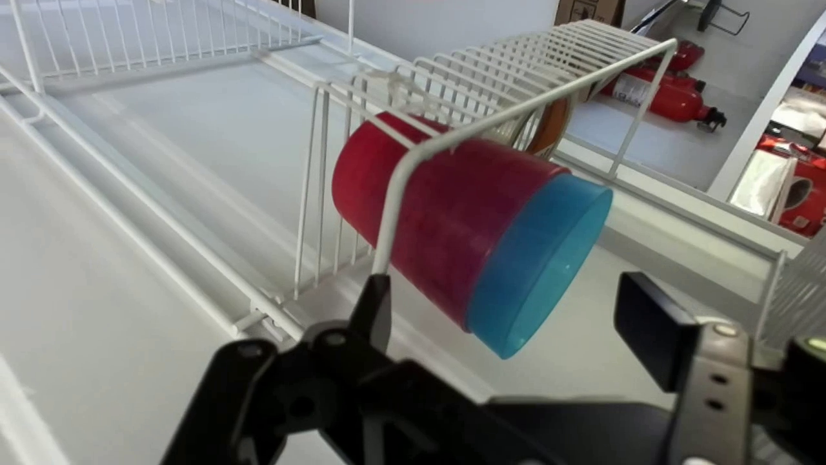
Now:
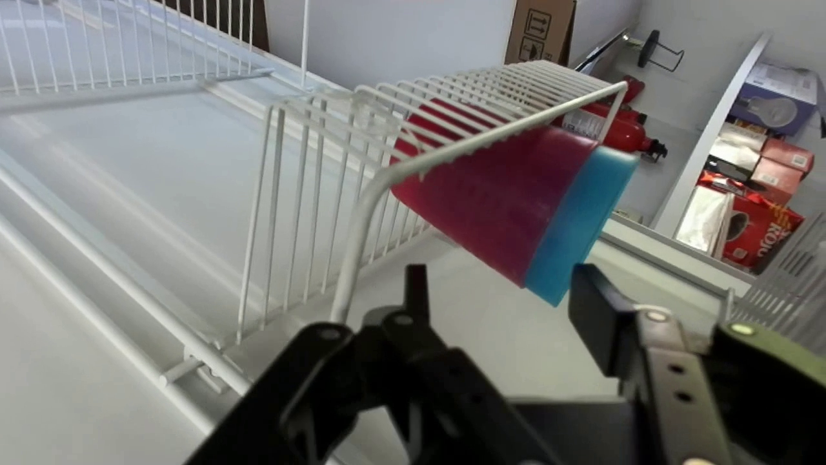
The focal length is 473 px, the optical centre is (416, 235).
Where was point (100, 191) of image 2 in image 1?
[171, 158]
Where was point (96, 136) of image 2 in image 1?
[164, 108]
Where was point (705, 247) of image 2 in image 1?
[760, 211]
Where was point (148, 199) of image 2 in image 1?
[213, 166]
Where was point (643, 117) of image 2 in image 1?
[701, 85]
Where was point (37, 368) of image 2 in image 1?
[129, 308]
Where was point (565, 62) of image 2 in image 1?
[618, 24]
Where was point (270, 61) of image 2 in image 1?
[318, 28]
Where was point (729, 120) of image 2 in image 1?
[796, 85]
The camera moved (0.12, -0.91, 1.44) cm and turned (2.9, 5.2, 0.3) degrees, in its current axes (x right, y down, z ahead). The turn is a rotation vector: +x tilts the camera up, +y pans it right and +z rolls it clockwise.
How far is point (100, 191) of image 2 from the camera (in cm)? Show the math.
In image 1: (171, 158)
Lens distortion: small
With the camera's turn undone = (171, 158) rotated by (-2.9, -5.2, -0.3) degrees = (115, 180)
Parallax in x = 115 - 100 = 15 px
Pixels from centre = 115 - 416 = -301 px
Depth = (focal length * move right - pixels from centre * move ahead) / parallax = (473 * 0.12 - (-301) * 1.44) / 15 = (56.76 - (-433.44)) / 15 = 490.2 / 15 = 32.7 cm
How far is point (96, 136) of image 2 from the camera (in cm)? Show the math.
In image 1: (164, 108)
Lens distortion: small
With the camera's turn undone = (164, 108) rotated by (-2.9, -5.2, -0.3) degrees = (109, 129)
Parallax in x = 109 - 96 = 13 px
Pixels from centre = 109 - 416 = -307 px
Depth = (focal length * move right - pixels from centre * move ahead) / parallax = (473 * 0.12 - (-307) * 1.44) / 13 = (56.76 - (-442.08)) / 13 = 498.84 / 13 = 38.4 cm
